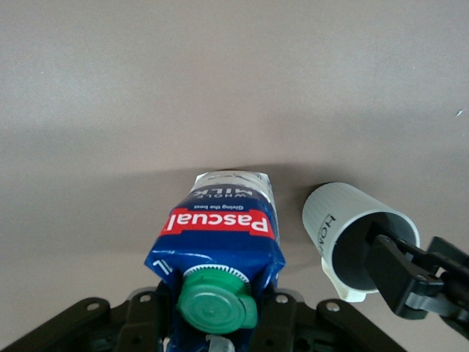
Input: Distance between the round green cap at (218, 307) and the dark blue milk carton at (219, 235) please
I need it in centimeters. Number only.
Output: 3.1
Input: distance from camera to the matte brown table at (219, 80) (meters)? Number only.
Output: 0.295
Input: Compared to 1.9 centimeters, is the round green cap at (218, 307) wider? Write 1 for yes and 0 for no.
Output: 1
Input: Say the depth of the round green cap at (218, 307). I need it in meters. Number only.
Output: 0.120
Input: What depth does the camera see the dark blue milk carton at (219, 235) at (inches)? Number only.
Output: 5.2
